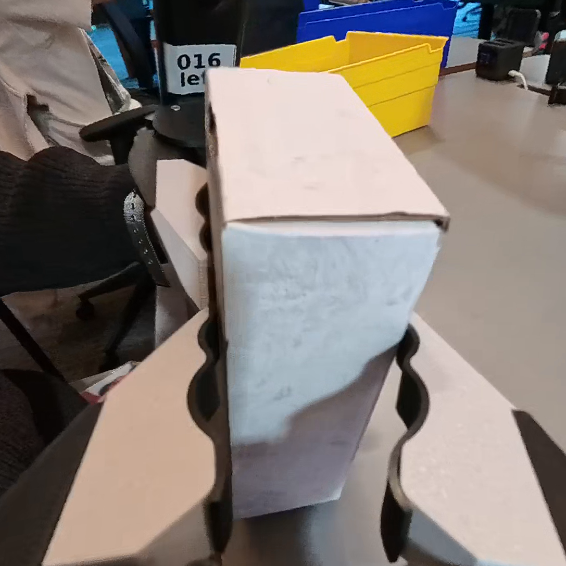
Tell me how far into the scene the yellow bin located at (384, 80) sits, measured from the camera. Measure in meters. Roughly 0.557 meters.
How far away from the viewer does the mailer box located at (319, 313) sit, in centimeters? 10.5 centimeters.
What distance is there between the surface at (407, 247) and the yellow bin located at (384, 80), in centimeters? Looks like 52.7 centimeters.
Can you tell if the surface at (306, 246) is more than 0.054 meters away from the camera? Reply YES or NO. YES.
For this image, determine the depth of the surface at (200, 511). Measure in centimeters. The depth is 6.5 centimeters.
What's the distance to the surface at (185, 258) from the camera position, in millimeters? Maybe 183 millimeters.
